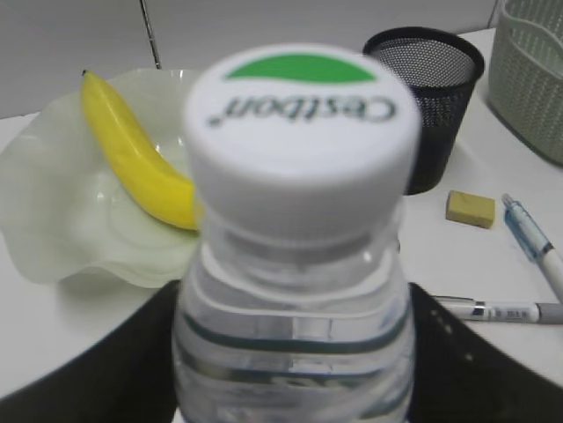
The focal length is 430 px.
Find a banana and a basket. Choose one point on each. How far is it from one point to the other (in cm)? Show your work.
Banana: pixel (159, 189), depth ≈ 30.0 cm
Basket: pixel (526, 61), depth ≈ 34.3 cm
Gap across the image ≈ 29.5 cm
Depth gap = 34.3 - 30.0 = 4.3 cm
Total distance = √(gap across the image² + depth gap²) = √(29.5² + 4.3²) = 29.8 cm
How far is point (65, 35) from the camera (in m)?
0.383
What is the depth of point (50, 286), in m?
0.288
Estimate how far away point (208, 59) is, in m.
0.445
